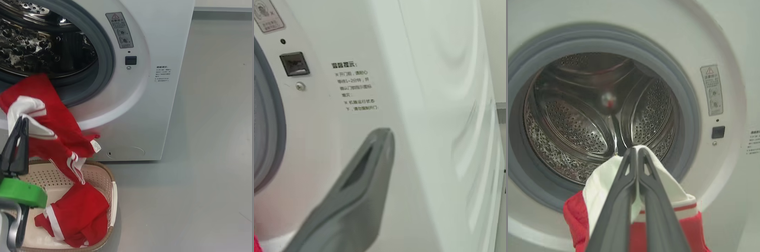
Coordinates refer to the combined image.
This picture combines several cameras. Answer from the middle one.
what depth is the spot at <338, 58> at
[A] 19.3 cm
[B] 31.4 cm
B

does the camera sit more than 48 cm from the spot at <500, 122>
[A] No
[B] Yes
B

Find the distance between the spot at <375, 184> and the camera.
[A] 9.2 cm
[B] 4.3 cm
A

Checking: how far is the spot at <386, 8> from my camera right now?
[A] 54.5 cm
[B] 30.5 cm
B

